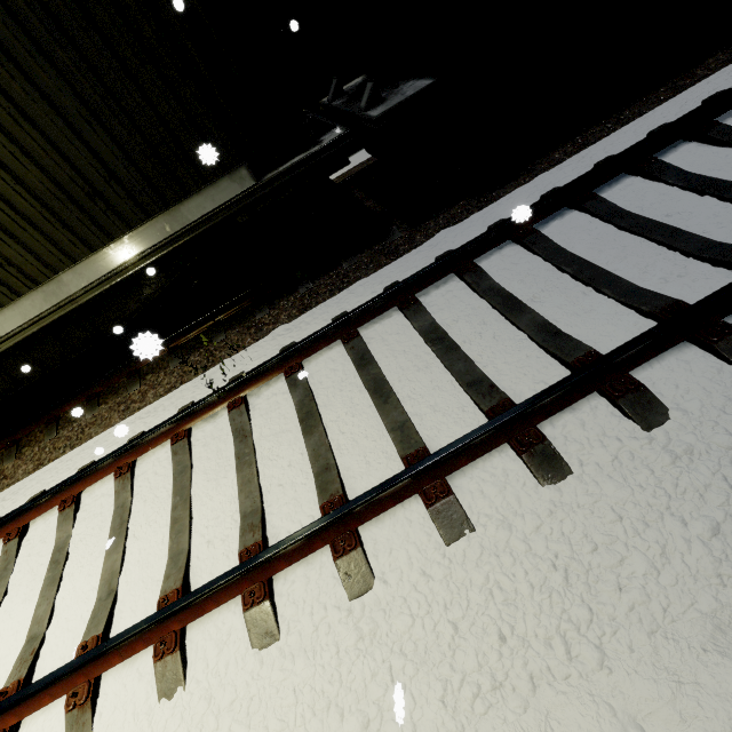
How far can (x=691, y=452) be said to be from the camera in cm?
230

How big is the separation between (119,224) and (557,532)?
561 centimetres

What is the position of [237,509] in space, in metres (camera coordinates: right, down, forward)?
(-1.19, 1.33, 3.38)

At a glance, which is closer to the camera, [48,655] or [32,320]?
[48,655]

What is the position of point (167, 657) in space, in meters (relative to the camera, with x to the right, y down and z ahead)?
(-1.44, 2.11, 2.66)

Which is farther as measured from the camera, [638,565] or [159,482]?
[159,482]

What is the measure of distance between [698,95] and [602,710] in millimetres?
6902

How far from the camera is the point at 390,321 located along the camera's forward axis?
13.7ft

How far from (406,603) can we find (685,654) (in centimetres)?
145

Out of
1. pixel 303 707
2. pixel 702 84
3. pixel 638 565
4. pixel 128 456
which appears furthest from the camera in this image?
pixel 702 84

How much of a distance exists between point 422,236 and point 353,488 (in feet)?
12.6

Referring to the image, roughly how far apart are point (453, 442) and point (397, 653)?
1353 millimetres

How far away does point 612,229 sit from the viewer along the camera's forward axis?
379cm

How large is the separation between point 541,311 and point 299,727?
3640mm

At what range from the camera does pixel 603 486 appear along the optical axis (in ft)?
7.73

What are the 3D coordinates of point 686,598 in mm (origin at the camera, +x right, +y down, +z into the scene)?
(1721, 1249, 1964)

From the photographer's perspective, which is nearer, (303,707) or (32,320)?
(303,707)

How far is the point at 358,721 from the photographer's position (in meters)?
2.13

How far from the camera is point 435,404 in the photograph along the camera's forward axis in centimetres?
329

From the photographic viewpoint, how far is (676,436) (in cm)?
238

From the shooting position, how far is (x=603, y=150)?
16.0ft

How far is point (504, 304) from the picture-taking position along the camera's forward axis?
12.0 ft

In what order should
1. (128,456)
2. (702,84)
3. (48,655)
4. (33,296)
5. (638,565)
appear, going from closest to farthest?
(638,565) → (48,655) → (128,456) → (33,296) → (702,84)
